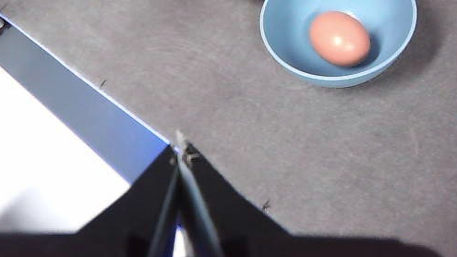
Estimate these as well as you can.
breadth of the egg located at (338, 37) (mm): 53
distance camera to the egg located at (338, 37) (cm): 35.5
